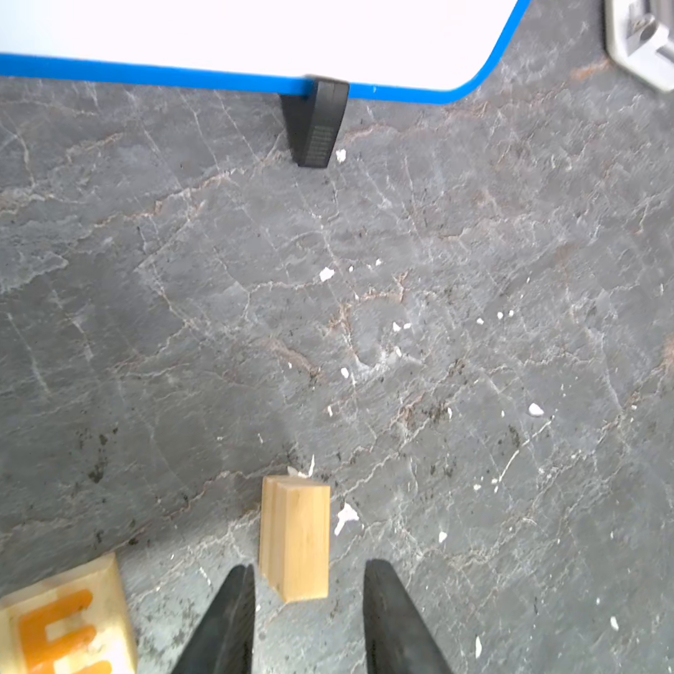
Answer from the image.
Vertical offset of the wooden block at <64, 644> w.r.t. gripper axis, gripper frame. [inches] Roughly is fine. 1 in down
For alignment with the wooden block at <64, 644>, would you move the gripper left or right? left
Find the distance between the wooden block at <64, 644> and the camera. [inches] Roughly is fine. 4 in
